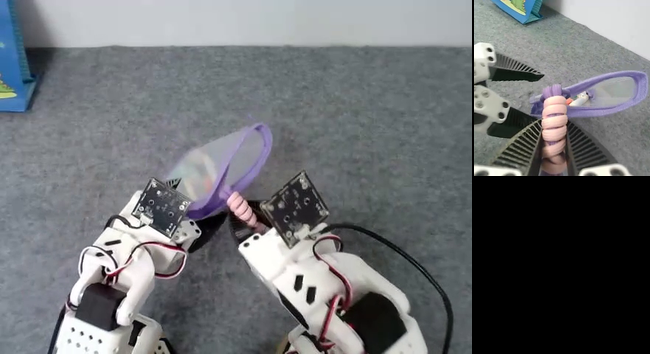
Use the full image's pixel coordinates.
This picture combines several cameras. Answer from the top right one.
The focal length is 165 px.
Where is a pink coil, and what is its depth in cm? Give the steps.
Pixel: (554, 106)
Opposite edges: (542, 135), (565, 135)
Apparent size = 565 - 542 = 23 px
True size: about 1.5 cm
Distance = focal length * true size / apparent size = 165 * 1.5 / 23 = 10.8 cm
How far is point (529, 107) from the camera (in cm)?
34.4
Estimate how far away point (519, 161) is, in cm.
7.8
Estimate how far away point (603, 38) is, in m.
0.527
